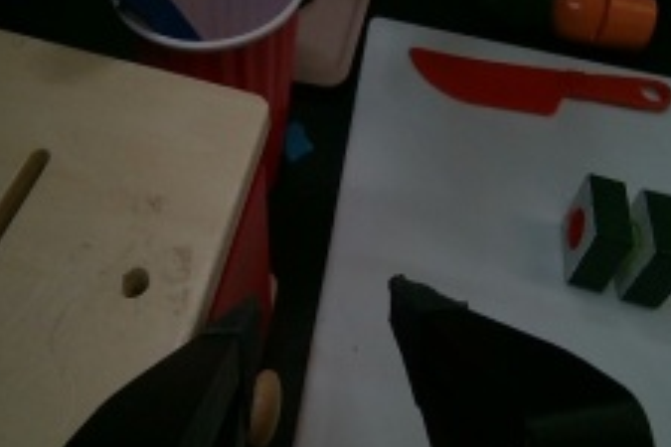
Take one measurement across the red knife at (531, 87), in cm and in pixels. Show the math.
Real size ~ 17.6 cm
Endpoints: (422, 73), (670, 106)
Apparent size = sqrt((670 - 422)**2 + (106 - 73)**2) = 250 px
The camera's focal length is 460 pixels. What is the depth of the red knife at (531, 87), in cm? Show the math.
Depth = focal length * real size / apparent size = 460 * 17.6 / 250 = 32.4 cm
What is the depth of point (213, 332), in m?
0.114
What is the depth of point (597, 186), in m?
0.240
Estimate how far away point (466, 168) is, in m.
0.294
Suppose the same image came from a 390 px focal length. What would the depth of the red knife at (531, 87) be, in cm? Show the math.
Depth = focal length * real size / apparent size = 390 * 17.6 / 250 = 27.5 cm
